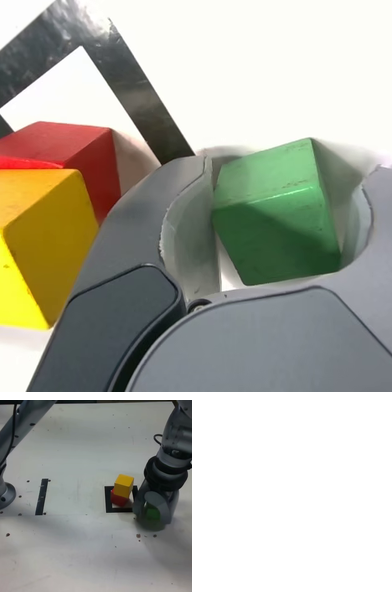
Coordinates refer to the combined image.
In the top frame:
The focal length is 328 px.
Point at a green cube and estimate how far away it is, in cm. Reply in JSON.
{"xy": [277, 212], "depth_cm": 10.9}
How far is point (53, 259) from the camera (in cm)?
10.6
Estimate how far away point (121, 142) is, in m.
0.156
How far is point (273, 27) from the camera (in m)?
0.119
